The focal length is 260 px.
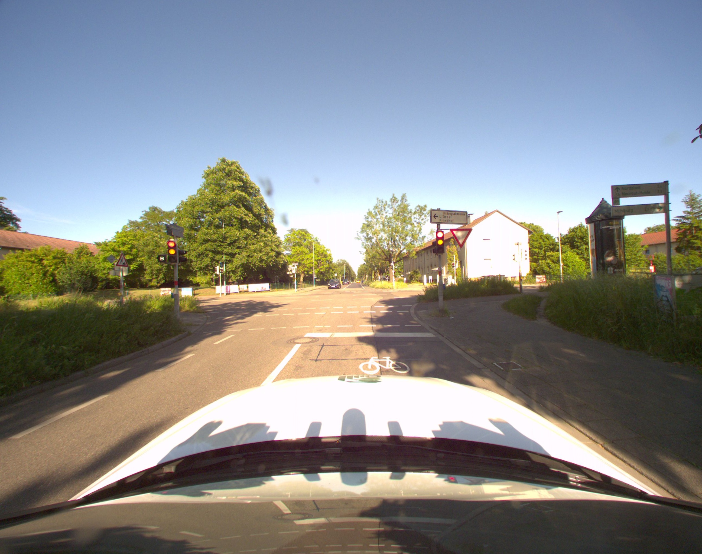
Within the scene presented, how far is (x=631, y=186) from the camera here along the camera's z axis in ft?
17.1

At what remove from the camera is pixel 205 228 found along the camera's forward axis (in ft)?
96.6

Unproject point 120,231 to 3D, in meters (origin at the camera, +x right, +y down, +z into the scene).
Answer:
(-34.64, -6.34, 38.73)

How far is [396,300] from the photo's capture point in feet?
52.7

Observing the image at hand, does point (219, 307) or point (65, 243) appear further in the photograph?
point (65, 243)

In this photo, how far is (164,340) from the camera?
22.5 feet

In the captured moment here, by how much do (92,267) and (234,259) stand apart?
63.1 feet

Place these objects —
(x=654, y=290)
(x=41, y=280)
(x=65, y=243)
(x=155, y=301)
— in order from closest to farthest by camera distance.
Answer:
(x=654, y=290)
(x=155, y=301)
(x=41, y=280)
(x=65, y=243)

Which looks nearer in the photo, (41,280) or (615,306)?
(615,306)

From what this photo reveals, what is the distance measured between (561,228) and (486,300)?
28337 mm

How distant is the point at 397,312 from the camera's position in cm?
1083

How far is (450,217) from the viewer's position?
9.76 metres

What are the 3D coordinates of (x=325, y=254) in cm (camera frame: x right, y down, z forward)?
(-610, -424, 5315)

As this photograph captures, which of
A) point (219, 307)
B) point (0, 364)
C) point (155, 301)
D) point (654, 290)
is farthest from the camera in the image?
point (219, 307)

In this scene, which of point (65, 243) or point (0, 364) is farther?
point (65, 243)

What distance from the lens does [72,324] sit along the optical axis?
209 inches

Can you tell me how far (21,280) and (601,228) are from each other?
5415 cm

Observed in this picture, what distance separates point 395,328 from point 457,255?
92.7 ft

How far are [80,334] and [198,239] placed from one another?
26.7 meters

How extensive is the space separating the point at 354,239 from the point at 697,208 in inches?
1919

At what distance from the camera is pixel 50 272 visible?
1227 inches

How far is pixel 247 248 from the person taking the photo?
30.6 m

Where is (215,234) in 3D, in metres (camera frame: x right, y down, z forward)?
(-15.77, -4.60, 29.52)
